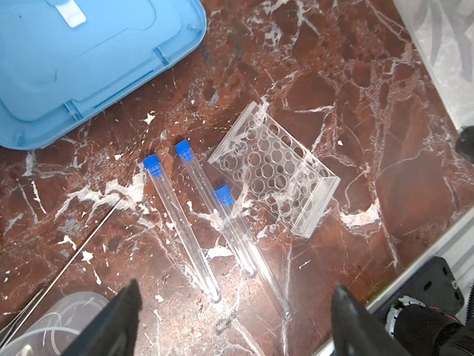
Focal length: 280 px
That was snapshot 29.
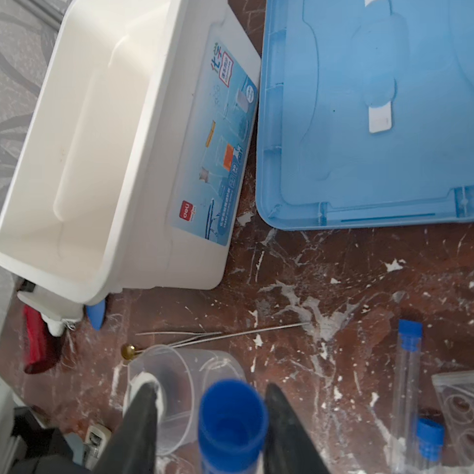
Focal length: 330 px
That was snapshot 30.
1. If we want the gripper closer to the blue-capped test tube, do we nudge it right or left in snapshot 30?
Right
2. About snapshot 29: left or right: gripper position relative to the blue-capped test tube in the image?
Right
